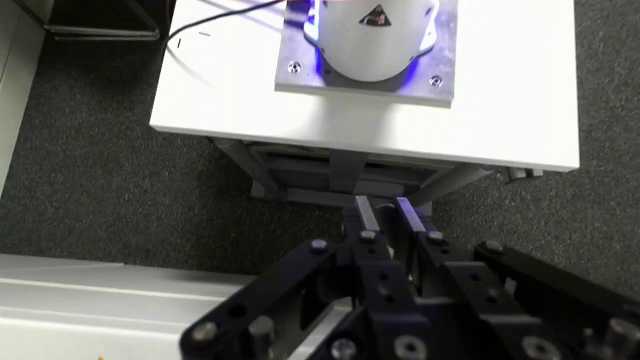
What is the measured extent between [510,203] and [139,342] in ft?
3.928

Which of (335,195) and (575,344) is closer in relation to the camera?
(575,344)

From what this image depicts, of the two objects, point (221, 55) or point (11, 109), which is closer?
point (221, 55)

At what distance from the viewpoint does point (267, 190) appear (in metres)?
1.006

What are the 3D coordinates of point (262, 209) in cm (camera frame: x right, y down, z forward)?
(-19.4, 9.6, 120.3)

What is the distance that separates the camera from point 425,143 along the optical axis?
0.512 m

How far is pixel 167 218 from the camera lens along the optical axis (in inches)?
47.31

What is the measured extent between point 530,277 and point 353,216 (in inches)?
2.78

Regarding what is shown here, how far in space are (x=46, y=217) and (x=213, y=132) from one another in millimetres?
1055

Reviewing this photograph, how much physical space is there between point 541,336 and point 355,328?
40 millimetres

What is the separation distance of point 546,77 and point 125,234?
48.20 inches

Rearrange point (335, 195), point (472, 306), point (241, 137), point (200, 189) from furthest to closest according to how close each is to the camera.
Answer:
1. point (200, 189)
2. point (335, 195)
3. point (241, 137)
4. point (472, 306)

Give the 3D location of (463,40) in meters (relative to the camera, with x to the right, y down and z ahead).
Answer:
(0.218, -0.214, 0.548)

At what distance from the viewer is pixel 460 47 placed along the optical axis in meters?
0.546

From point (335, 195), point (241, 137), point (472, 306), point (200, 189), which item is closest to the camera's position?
point (472, 306)

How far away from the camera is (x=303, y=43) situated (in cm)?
52.3

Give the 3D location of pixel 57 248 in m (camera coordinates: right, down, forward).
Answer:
(-0.867, 0.223, 1.191)

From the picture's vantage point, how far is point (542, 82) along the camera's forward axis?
0.531 m

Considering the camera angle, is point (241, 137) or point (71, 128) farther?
point (71, 128)

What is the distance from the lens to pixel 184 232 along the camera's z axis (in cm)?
119.1

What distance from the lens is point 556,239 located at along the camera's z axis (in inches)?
46.32

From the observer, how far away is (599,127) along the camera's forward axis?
49.99 inches

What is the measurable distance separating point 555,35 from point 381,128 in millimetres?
306
